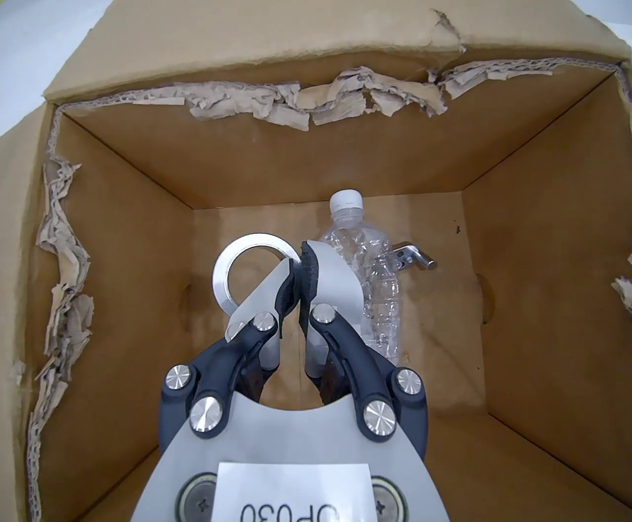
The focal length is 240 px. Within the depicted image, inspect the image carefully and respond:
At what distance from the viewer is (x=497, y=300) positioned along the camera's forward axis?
20.9 cm

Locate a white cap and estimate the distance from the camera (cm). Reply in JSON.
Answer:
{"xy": [346, 200], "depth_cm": 21.3}

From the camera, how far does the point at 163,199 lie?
22.5cm

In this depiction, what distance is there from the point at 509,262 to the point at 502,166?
0.275 ft

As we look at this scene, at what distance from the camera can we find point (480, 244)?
0.227 m

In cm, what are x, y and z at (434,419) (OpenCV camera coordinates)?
(12.8, 16.3, 21.6)

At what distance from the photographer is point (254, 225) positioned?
0.879 ft

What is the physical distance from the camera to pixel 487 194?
21.3 centimetres

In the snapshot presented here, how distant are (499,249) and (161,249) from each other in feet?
1.031

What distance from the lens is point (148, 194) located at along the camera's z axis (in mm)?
205

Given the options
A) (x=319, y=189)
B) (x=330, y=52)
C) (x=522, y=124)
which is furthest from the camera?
(x=319, y=189)

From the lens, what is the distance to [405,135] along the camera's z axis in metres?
0.158

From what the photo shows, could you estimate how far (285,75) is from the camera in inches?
4.52

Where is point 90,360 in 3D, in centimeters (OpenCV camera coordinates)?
(-13.8, 7.0, 14.4)

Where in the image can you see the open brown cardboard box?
[316,163]

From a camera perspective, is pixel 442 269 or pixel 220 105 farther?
pixel 442 269

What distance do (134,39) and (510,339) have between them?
1.150ft

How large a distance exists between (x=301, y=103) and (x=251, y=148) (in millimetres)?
61

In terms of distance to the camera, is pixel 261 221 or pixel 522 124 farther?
pixel 261 221

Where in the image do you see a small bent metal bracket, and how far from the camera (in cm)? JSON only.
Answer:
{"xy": [412, 258], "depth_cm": 22.2}
